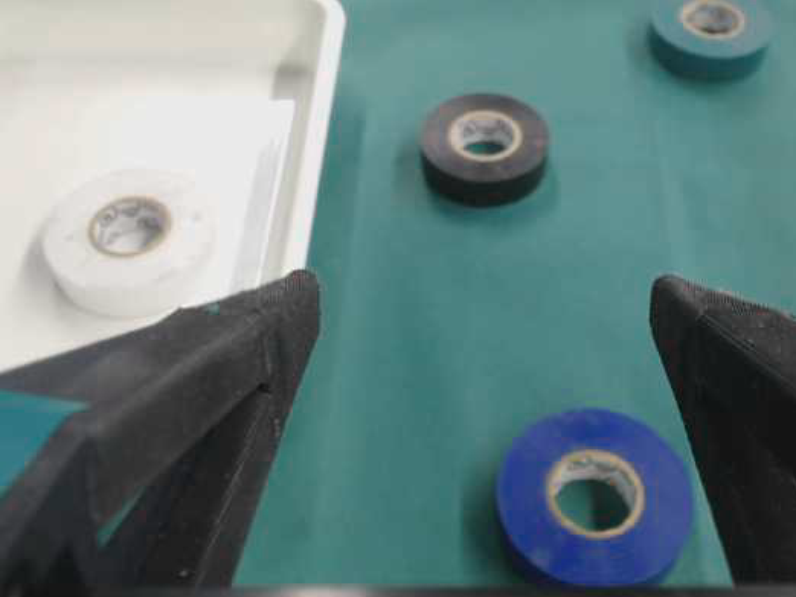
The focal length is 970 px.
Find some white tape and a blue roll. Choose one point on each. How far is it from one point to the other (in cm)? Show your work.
White tape: pixel (130, 236), depth ≈ 45.2 cm
Blue roll: pixel (601, 445), depth ≈ 38.3 cm
Difference in the image plane ≈ 22.7 cm
Depth difference = 45.2 − 38.3 = 6.9 cm
Straight-line distance = √(difference in the image plane² + depth difference²) = √(22.7² + 6.9²) = 23.7 cm
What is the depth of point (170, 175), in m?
0.467
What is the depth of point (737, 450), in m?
0.136
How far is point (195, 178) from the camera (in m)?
0.495
